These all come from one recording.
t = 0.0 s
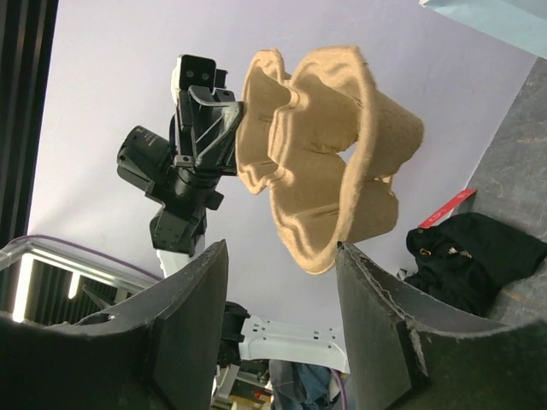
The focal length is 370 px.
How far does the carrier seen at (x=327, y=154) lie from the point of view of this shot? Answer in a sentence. Along the camera's viewing axis, the carrier seen at (x=327, y=154) is 22.2 cm out.
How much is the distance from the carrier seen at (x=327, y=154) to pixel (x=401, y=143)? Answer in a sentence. In the real scene, the carrier seen at (x=327, y=154) and pixel (x=401, y=143) are separated by 7.1 cm, point to point.
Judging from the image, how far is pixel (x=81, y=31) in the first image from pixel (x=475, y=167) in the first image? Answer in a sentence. As the crow flies, pixel (x=81, y=31) in the first image to pixel (x=475, y=167) in the first image is 88.2 cm.
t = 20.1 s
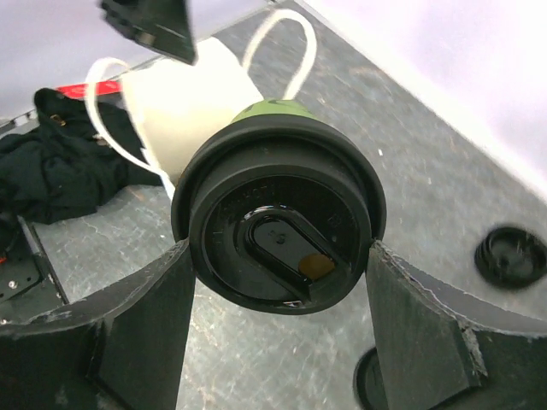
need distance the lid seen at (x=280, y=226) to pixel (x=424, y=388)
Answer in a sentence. Going straight from the lid seen at (x=280, y=226) to pixel (x=424, y=388) covers 7.4 cm.
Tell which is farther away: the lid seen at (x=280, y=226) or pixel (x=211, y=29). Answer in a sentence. Between the lid seen at (x=280, y=226) and pixel (x=211, y=29), the one lying at greater depth is pixel (x=211, y=29).
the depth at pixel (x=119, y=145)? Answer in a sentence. Measured from the camera, pixel (x=119, y=145) is 60.6 cm away.
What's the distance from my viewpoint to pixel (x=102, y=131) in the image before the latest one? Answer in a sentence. Measured from the camera, pixel (x=102, y=131) in the image before the latest one is 86.3 cm away.
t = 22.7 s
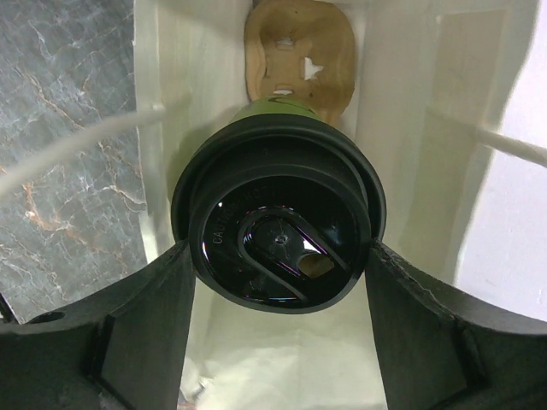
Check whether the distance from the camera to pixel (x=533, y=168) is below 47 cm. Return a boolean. False
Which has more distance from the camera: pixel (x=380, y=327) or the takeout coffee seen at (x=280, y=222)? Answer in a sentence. Looking at the takeout coffee seen at (x=280, y=222) and pixel (x=380, y=327), the one further back is the takeout coffee seen at (x=280, y=222).
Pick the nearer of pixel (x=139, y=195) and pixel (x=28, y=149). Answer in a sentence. In the depth comparison of pixel (x=139, y=195) and pixel (x=28, y=149), the closer one is pixel (x=28, y=149).
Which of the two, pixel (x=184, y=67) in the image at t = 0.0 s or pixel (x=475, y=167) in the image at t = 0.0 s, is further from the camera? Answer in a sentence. In terms of distance to the camera, between pixel (x=184, y=67) in the image at t = 0.0 s and pixel (x=475, y=167) in the image at t = 0.0 s the larger belongs to pixel (x=475, y=167) in the image at t = 0.0 s.
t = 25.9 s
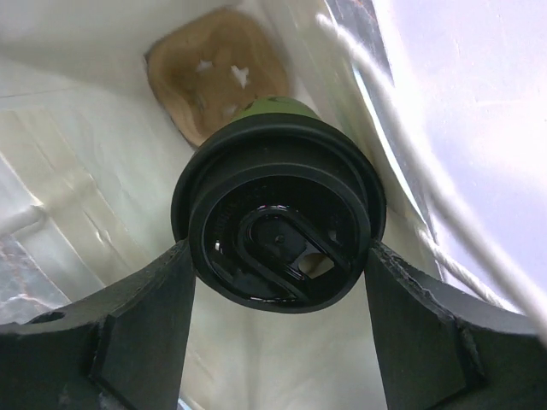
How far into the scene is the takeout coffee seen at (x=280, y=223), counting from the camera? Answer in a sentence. Looking through the camera, the takeout coffee seen at (x=280, y=223) is about 14.0 cm away.
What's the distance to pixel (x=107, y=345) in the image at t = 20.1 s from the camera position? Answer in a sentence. Pixel (x=107, y=345) in the image at t = 20.1 s lies at roughly 7.0 cm from the camera.
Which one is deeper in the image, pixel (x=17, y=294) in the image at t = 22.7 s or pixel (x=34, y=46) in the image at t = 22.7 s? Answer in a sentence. Of the pair pixel (x=34, y=46) in the image at t = 22.7 s and pixel (x=17, y=294) in the image at t = 22.7 s, the one farther out is pixel (x=17, y=294) in the image at t = 22.7 s.
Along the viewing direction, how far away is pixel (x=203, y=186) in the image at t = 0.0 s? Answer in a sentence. The distance between the camera and pixel (x=203, y=186) in the image at t = 0.0 s comes out to 45.1 cm.
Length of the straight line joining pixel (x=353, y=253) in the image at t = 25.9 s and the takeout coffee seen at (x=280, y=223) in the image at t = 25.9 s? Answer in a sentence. The Euclidean distance from pixel (x=353, y=253) in the image at t = 25.9 s to the takeout coffee seen at (x=280, y=223) in the image at t = 25.9 s measures 3.1 cm.
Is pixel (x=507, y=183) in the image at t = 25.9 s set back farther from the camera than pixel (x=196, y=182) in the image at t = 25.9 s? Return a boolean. True
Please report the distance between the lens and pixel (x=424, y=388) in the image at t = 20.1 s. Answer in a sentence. Relative to the camera, pixel (x=424, y=388) in the image at t = 20.1 s sits at a depth of 8.2 cm.
